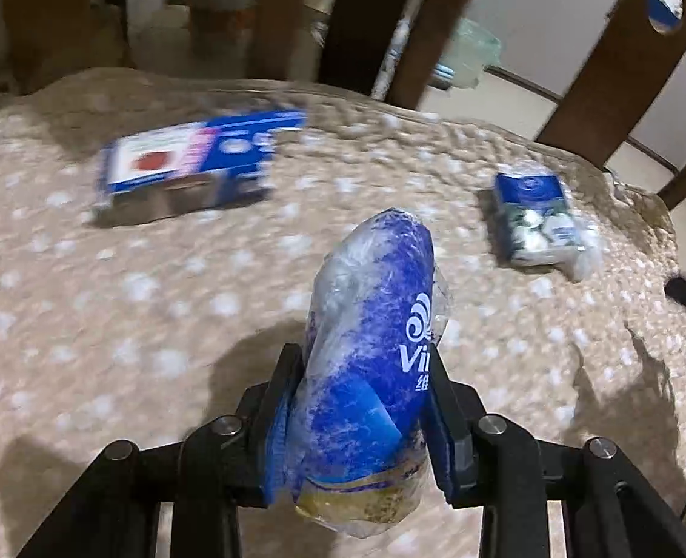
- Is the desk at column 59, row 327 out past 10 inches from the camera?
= No.
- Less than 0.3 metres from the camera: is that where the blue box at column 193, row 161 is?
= Yes.
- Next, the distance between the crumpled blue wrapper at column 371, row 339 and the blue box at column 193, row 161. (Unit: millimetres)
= 157
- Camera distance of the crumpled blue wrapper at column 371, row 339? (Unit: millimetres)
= 93
